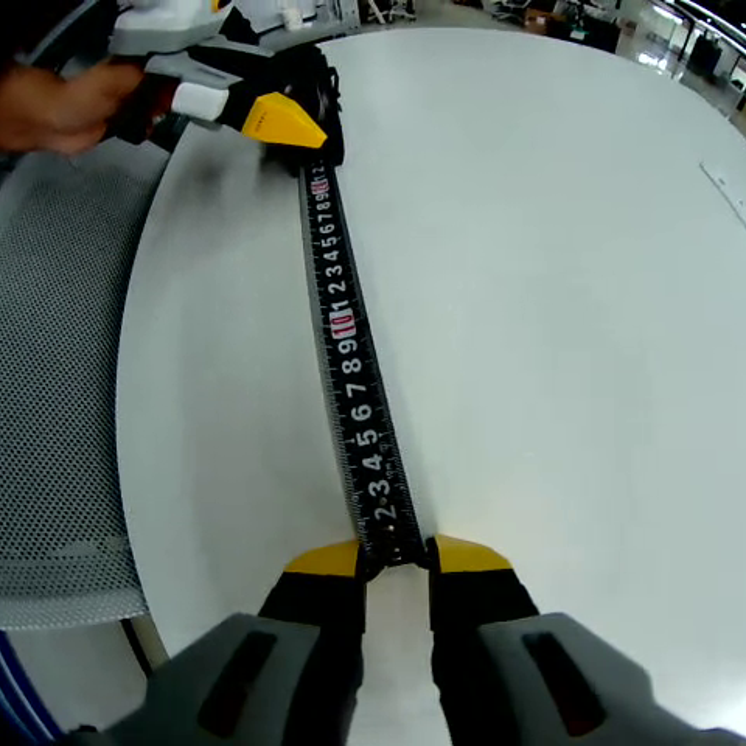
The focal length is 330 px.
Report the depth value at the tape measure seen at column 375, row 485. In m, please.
about 0.119 meters
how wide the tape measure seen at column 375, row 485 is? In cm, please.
about 2.3 centimeters
